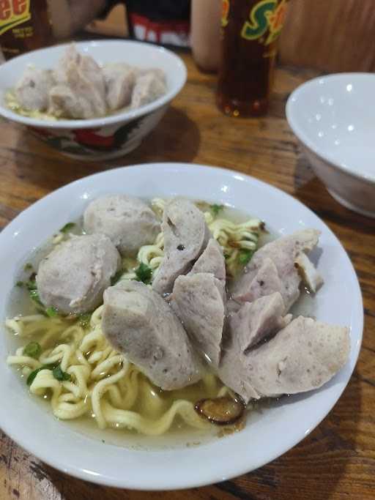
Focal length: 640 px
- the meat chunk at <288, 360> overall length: 2.4 in
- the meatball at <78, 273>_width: 1.9 in
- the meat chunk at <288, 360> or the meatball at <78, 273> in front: the meat chunk
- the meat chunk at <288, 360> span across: 1.1 in
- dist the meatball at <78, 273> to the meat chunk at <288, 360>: 4.7 in
